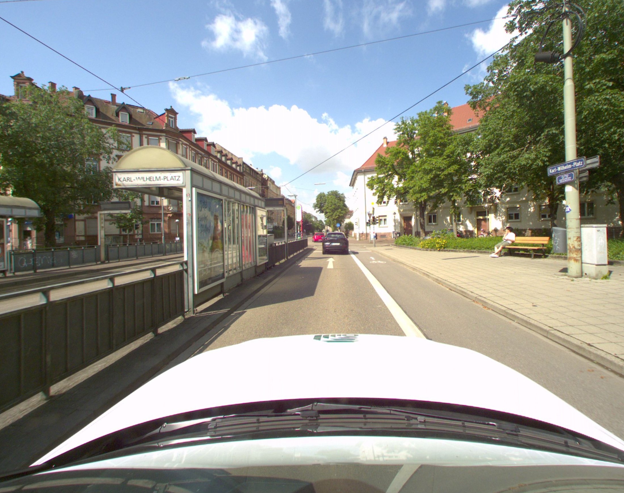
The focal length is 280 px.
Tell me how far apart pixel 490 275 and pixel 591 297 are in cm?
285

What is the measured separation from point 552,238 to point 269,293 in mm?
7815

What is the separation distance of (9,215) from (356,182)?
3818 cm

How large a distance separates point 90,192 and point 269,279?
20889 mm

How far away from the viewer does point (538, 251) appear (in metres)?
10.7

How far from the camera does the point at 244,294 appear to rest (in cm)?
666

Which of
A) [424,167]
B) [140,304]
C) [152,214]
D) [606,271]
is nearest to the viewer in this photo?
[140,304]

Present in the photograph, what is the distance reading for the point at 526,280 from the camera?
22.5 feet

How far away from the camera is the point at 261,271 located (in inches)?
383

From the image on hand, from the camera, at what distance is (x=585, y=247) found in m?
6.59

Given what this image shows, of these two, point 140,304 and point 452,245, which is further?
point 452,245

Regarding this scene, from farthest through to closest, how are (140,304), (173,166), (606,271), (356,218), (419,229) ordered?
(356,218) > (419,229) > (606,271) > (173,166) > (140,304)

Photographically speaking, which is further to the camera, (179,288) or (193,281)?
(193,281)

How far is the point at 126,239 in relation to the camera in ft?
124

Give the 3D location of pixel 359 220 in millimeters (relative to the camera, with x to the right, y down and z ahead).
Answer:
(7155, -3873, 40600)

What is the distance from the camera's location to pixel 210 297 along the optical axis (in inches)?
229

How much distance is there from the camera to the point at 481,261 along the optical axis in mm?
10520

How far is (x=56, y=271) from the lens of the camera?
39.9 feet

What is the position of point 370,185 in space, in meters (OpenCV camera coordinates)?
(7.29, -7.37, 33.15)

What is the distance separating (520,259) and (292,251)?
36.8ft

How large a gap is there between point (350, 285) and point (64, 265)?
1336cm

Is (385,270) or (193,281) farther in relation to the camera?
(385,270)

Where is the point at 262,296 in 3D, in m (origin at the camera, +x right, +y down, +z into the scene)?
(-1.16, 1.16, 6.82)
